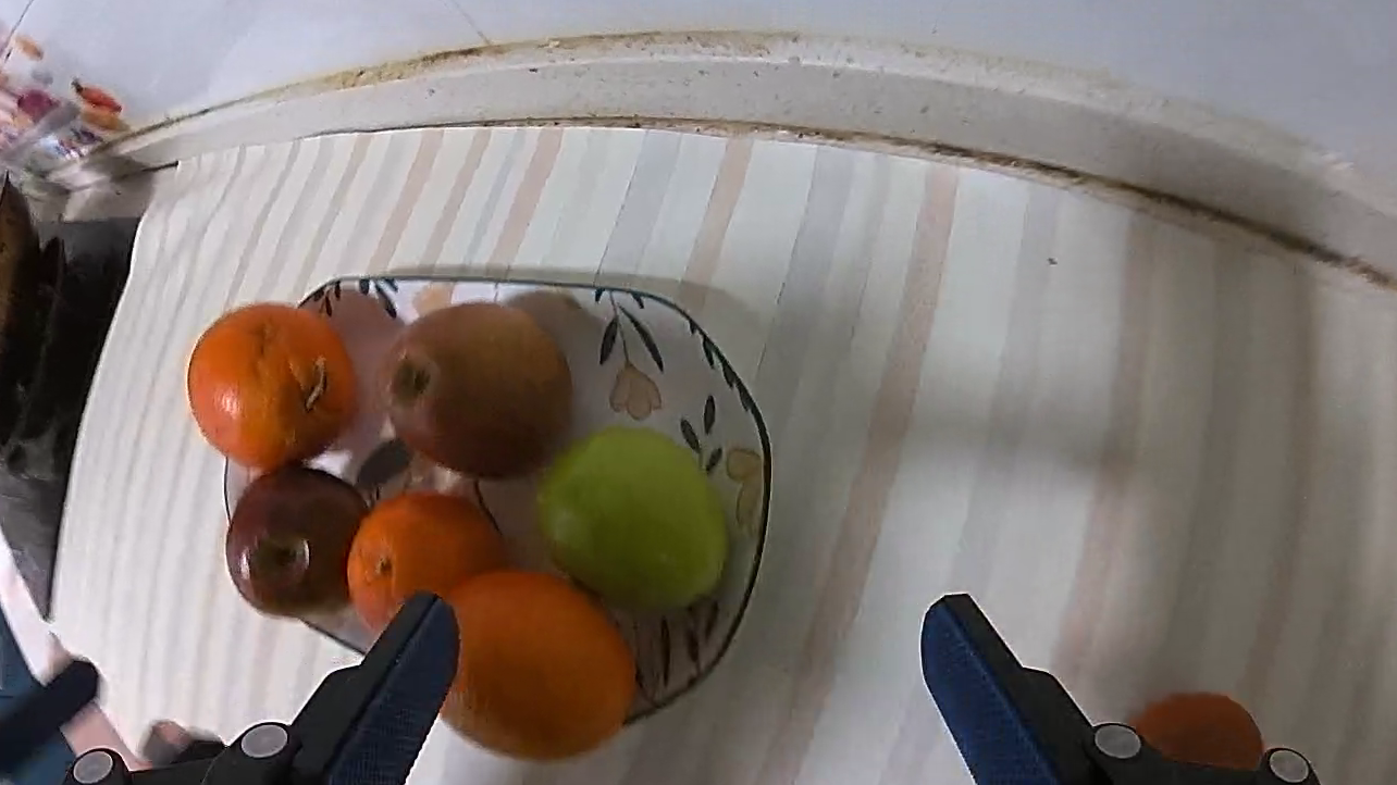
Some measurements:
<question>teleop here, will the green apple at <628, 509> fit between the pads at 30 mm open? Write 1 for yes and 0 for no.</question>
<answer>0</answer>
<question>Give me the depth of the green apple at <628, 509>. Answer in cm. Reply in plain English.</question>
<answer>The range from the camera to the green apple at <628, 509> is 17.9 cm.</answer>
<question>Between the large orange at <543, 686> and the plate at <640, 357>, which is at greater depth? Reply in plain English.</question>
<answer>Between the large orange at <543, 686> and the plate at <640, 357>, the more distant from the lens is the plate.</answer>
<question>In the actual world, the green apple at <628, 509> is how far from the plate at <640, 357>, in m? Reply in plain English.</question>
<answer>A string stretched from the green apple at <628, 509> to the plate at <640, 357> would measure 0.071 m.</answer>
